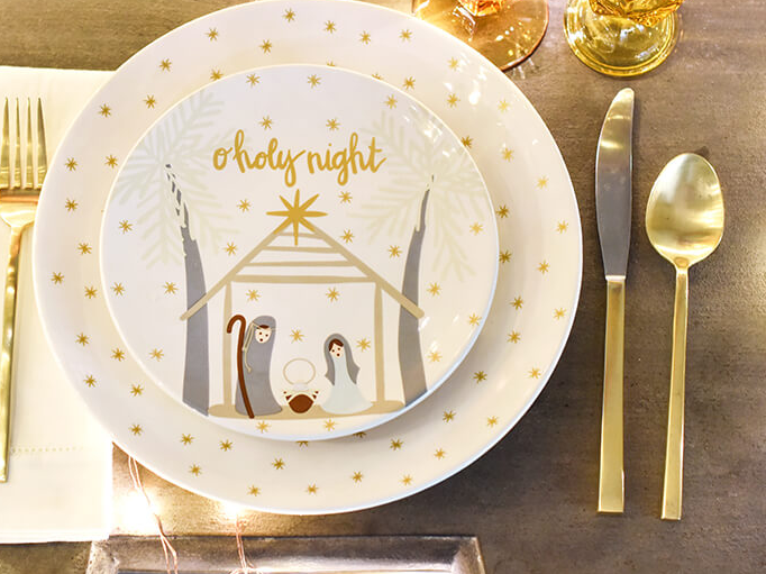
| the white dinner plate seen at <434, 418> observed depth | 51.8 centimeters. |
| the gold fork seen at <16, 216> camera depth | 57.1 centimeters. |
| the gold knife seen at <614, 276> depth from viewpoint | 56.0 centimeters. |
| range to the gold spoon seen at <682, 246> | 56.5 centimeters. |
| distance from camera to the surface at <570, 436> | 55.1 centimeters. |
